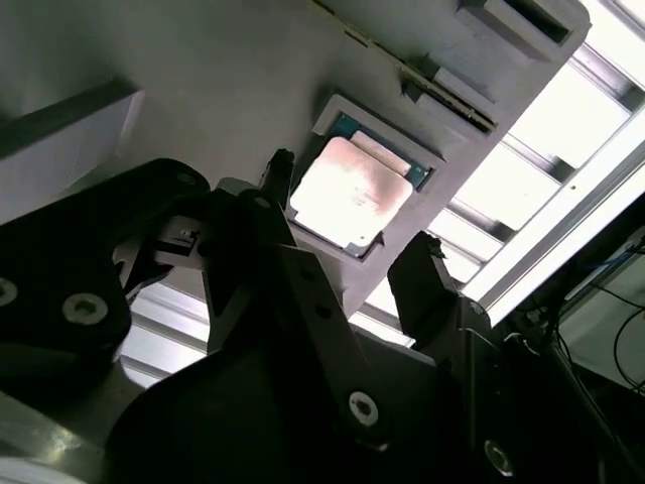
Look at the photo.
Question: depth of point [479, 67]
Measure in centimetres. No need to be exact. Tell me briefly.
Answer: It's 16 centimeters away.

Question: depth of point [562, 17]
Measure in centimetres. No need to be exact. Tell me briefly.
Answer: I'd estimate 13 centimeters.

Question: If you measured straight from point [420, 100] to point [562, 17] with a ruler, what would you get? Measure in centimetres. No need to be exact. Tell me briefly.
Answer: About 5 centimeters apart.

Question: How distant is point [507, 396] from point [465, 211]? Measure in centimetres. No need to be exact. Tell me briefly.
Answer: 13 centimeters or so.

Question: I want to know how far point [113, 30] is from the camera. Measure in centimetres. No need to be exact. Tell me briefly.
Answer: Around 15 centimeters.

